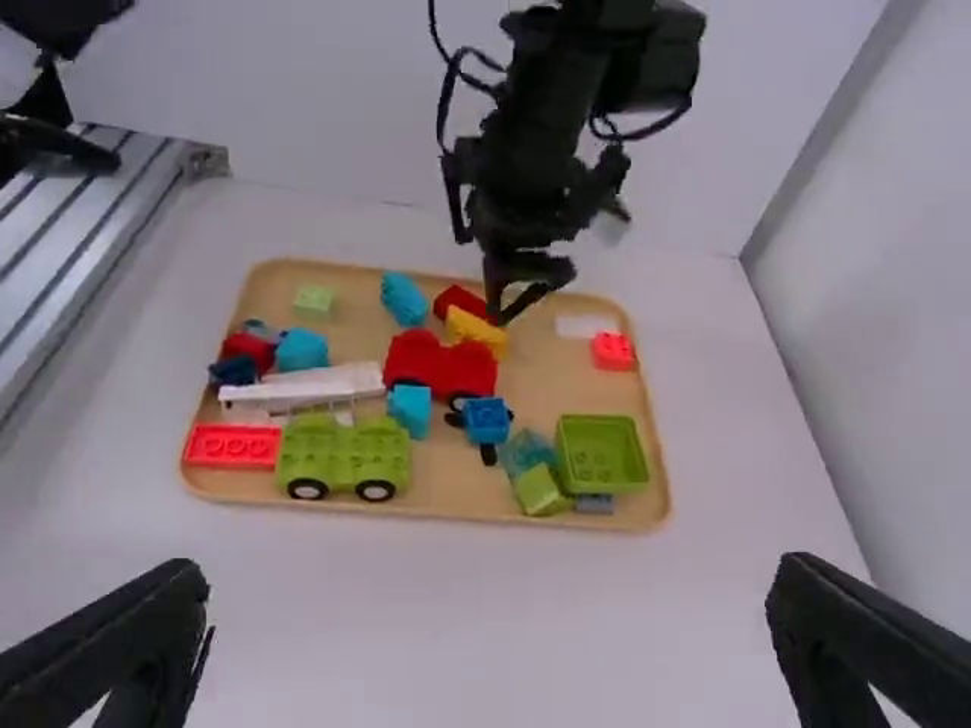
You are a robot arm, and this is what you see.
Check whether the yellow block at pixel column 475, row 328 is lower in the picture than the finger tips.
no
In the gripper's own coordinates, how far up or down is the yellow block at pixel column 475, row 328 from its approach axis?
down 5.0 in
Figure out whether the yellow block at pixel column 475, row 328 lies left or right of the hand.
left
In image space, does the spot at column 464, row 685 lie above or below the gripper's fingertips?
below
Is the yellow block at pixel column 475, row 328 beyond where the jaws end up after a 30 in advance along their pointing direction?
no
